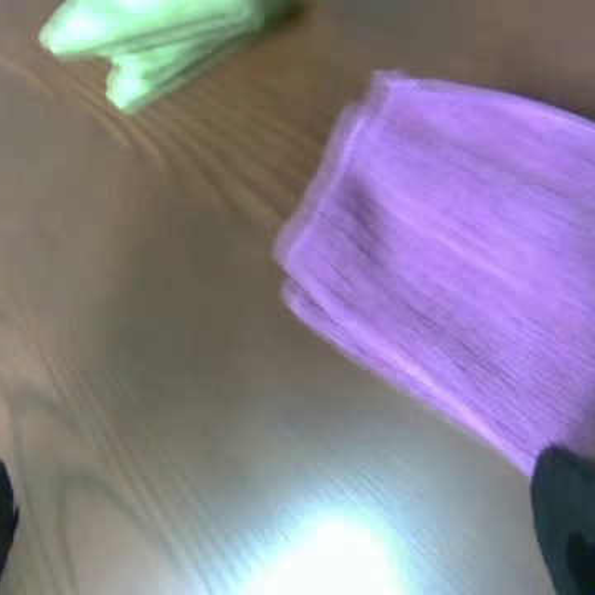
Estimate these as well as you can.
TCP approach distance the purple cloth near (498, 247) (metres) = 0.12
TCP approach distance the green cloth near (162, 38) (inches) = 14
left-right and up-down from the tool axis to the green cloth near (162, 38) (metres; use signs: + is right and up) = [-0.07, 0.08]
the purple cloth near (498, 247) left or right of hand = right
